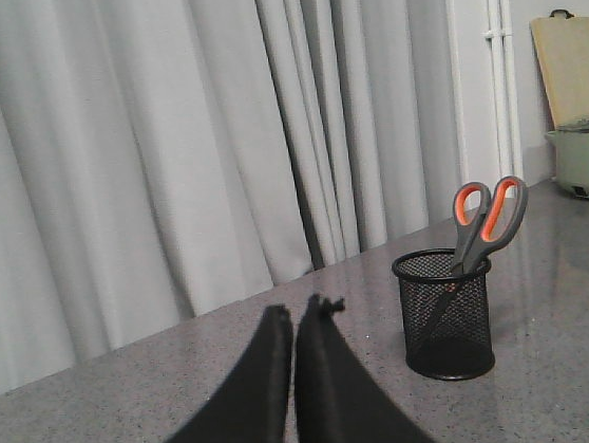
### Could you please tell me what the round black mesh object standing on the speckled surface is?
It is a mesh pen holder.

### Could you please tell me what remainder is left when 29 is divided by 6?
A remainder of 5

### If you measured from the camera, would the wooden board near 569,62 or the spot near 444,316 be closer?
the spot near 444,316

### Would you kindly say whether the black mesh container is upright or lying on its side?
It is upright.

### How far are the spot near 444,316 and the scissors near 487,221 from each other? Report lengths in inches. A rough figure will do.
4 inches

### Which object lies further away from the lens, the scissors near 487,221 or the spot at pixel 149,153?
the spot at pixel 149,153

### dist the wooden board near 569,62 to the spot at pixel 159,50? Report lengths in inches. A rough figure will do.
35 inches

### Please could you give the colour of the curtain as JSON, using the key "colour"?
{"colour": "white"}

